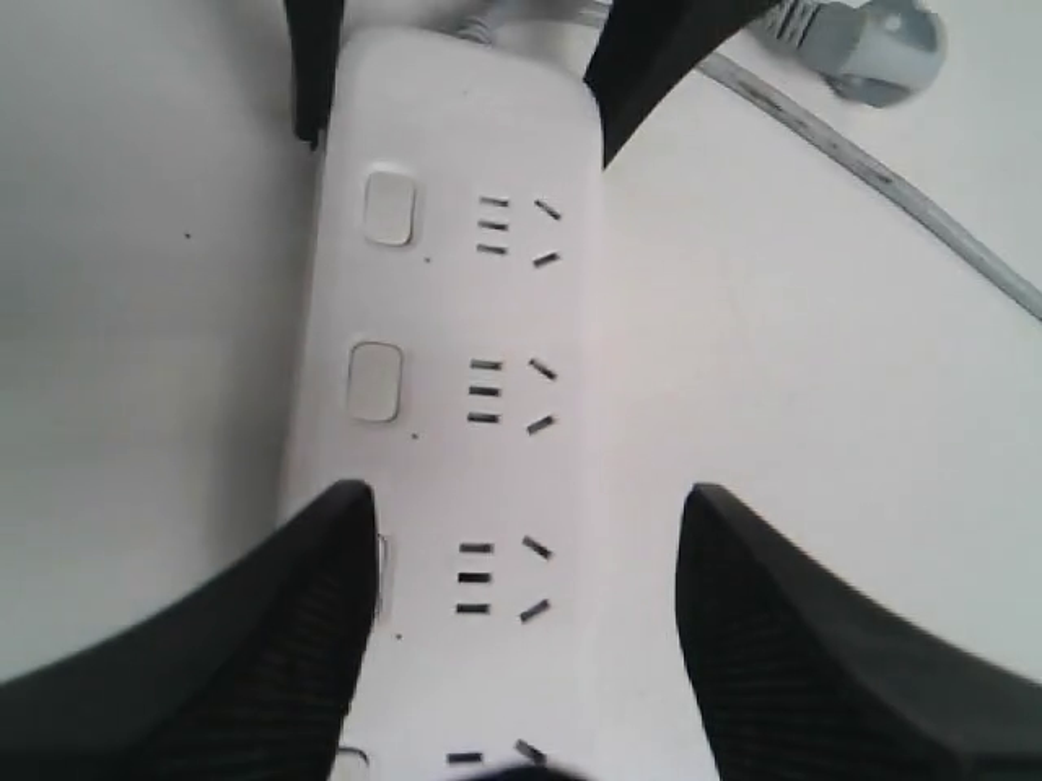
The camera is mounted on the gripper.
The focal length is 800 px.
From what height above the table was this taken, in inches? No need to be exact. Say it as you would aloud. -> eight inches
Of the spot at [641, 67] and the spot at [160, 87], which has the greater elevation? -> the spot at [641, 67]
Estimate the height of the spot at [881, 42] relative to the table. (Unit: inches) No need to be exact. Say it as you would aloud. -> one inch
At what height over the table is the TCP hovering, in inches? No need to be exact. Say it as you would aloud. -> three inches
